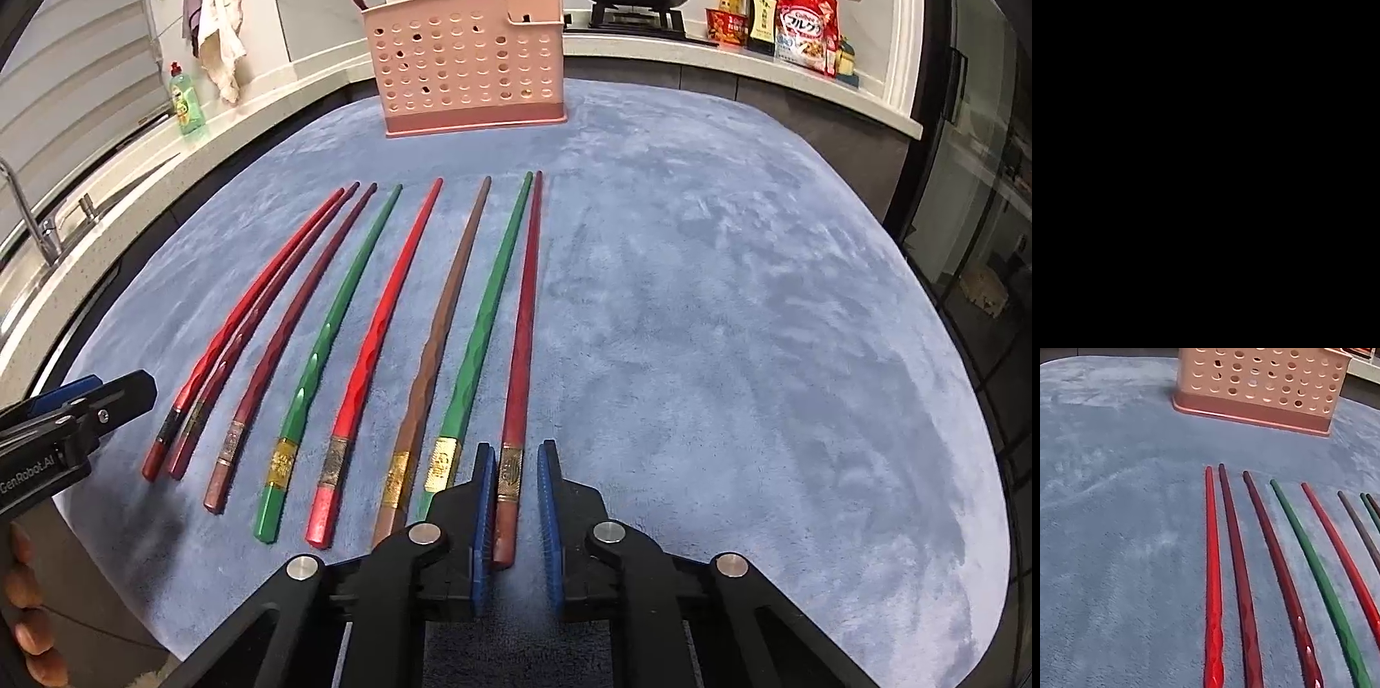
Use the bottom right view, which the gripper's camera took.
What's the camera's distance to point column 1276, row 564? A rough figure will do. I'd say 9 inches.
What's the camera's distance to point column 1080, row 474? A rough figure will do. I'd say 10 inches.
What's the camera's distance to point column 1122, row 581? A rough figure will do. I'd say 7 inches.
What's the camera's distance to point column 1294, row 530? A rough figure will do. I'd say 10 inches.
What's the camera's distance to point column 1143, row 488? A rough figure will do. I'd say 10 inches.
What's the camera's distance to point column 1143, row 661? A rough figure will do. I'd say 6 inches.
